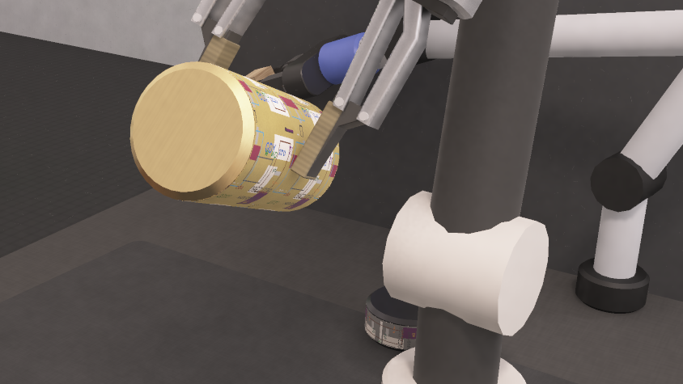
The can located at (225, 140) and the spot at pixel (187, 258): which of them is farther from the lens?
spot at pixel (187, 258)
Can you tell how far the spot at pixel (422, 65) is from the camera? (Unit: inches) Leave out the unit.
50.0
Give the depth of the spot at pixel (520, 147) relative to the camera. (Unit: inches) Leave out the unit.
29.4
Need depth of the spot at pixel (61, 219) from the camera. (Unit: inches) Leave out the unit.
113.4
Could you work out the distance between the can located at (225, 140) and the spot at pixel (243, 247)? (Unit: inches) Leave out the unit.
28.0
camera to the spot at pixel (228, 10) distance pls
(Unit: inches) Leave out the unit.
20.1
